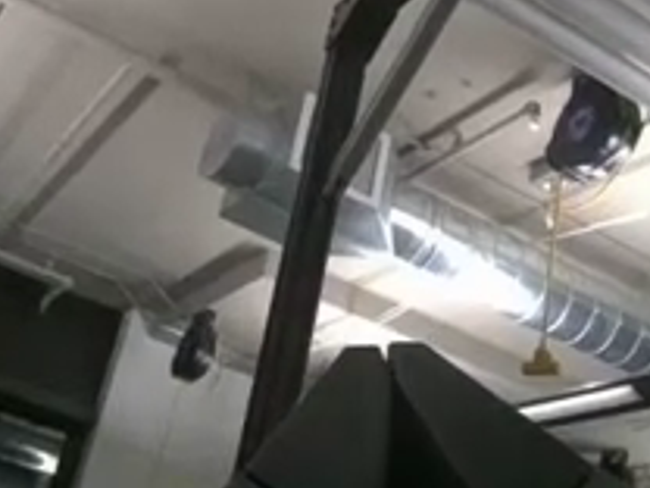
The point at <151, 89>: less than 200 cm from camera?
nope
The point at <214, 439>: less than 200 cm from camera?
nope
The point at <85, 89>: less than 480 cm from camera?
yep
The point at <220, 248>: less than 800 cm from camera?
yep
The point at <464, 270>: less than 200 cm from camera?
nope
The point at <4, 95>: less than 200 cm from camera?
nope
